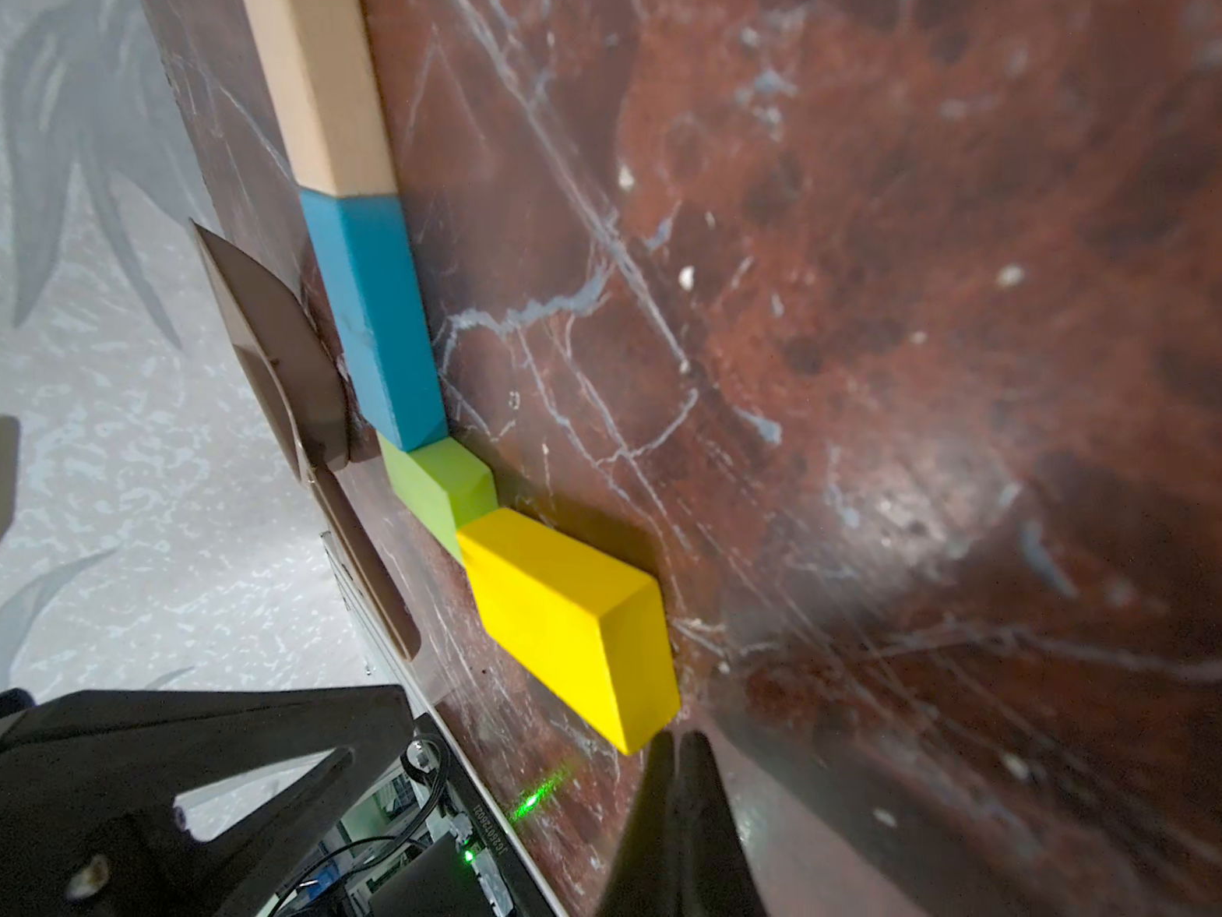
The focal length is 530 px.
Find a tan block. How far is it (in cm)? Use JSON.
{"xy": [305, 15], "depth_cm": 10.1}
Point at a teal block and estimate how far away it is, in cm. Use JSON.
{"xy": [357, 230], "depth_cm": 11.9}
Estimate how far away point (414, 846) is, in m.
0.334
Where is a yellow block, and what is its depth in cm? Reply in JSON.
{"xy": [570, 610], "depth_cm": 9.6}
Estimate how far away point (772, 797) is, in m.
0.096
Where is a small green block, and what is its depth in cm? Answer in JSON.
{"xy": [440, 477], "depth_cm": 13.7}
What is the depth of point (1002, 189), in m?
0.043
